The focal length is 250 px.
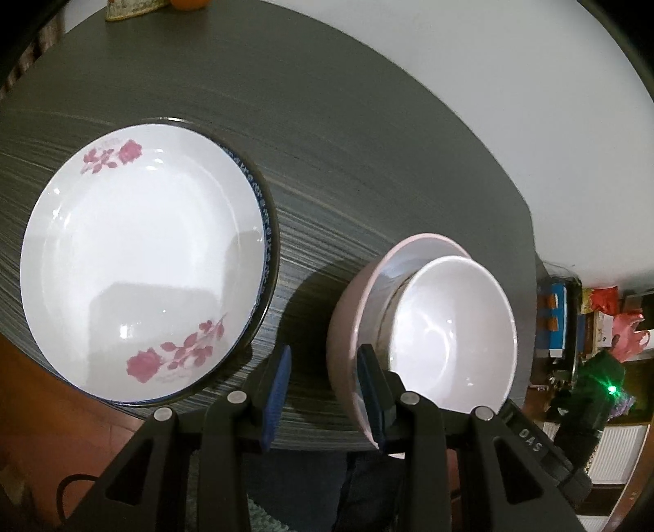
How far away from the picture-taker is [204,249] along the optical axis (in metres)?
0.145

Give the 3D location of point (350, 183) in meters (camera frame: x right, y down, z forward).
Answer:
(0.027, -0.092, 0.228)

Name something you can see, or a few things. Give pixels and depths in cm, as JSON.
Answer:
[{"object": "white bowl", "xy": [450, 327], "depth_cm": 18.5}, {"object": "pale pink ceramic bowl", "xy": [346, 327], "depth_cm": 12.9}, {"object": "blue-rimmed plate", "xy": [268, 229], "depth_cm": 14.6}, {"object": "dark streaked counter", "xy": [327, 164], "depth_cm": 22.0}]

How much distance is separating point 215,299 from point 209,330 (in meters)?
0.019

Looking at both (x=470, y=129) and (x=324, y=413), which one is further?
(x=470, y=129)

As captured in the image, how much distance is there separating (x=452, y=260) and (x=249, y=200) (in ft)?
0.425

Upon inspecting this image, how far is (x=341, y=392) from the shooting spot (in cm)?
12.5

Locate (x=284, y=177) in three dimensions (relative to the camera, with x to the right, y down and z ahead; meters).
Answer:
(-0.032, -0.086, 0.199)

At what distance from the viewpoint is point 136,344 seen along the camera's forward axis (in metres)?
0.120

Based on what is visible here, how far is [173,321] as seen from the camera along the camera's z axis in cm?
13.5

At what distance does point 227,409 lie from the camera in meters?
0.069

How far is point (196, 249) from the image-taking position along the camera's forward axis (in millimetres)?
144

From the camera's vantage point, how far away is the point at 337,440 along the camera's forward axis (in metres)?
0.194

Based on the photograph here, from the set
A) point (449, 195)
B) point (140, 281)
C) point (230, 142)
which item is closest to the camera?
point (140, 281)

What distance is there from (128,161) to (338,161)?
0.186m

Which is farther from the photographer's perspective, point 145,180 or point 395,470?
point 395,470

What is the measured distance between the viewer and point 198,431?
0.064 meters

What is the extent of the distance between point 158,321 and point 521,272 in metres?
0.595
